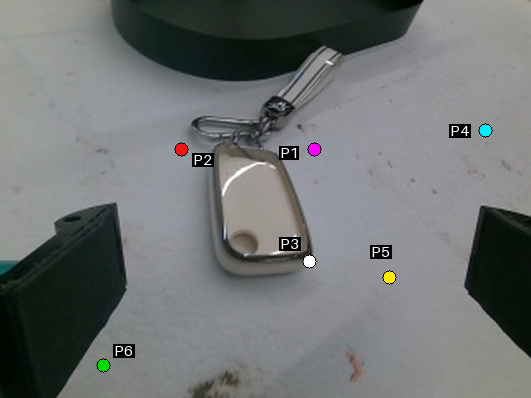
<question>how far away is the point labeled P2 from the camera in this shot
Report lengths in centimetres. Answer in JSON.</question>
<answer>{"result_cm": 19.2}</answer>
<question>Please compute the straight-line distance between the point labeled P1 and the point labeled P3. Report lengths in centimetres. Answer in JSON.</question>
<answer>{"result_cm": 8.4}</answer>
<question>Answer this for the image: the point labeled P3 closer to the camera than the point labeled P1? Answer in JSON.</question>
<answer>{"result": true}</answer>
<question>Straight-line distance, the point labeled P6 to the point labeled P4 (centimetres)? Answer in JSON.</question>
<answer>{"result_cm": 29.1}</answer>
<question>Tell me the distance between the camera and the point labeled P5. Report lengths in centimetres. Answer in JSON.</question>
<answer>{"result_cm": 17.2}</answer>
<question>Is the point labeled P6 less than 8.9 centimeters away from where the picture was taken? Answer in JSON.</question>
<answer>{"result": false}</answer>
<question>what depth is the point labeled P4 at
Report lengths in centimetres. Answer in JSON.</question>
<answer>{"result_cm": 27.5}</answer>
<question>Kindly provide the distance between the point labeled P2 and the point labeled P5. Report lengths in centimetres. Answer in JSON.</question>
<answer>{"result_cm": 12.3}</answer>
